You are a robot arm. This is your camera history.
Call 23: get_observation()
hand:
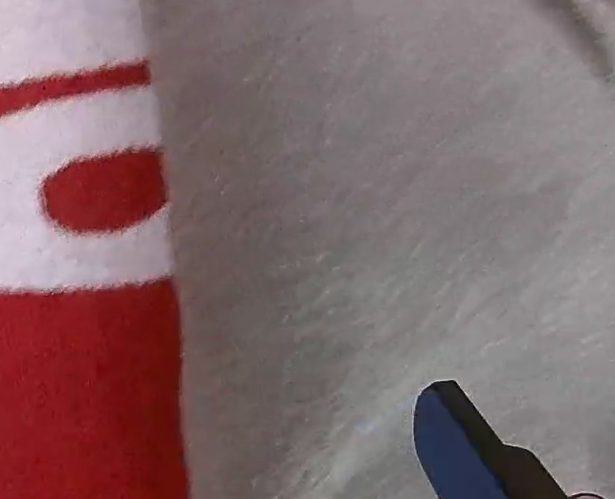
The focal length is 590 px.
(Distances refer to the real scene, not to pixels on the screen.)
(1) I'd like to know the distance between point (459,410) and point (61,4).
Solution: 16.1 cm.
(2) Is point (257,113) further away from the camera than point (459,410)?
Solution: Yes.
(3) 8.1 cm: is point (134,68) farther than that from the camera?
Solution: Yes.
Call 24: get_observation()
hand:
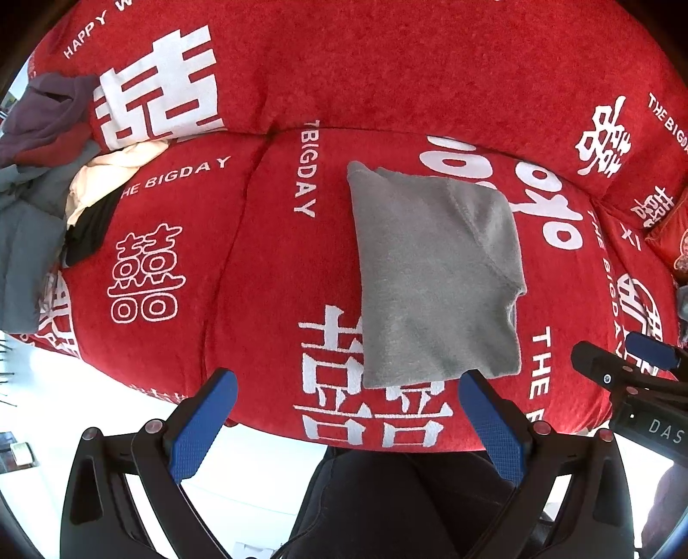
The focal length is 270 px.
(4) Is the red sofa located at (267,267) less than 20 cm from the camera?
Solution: No.
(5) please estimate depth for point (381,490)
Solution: 33.0 cm.
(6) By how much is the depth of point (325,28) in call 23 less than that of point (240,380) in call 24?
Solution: 18.1 cm.
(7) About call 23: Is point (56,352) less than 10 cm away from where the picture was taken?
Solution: No.
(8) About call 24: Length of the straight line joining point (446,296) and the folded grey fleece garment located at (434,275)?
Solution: 2.8 cm.
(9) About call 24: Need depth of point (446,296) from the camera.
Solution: 29.2 cm.
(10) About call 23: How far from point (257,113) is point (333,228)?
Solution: 3.7 cm.
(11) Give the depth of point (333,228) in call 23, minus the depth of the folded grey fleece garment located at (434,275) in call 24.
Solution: -14.4 cm.
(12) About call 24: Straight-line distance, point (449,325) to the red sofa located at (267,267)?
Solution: 25.5 cm.
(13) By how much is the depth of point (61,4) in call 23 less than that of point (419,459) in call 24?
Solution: 26.1 cm.
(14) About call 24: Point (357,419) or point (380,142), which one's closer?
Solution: Point (357,419).
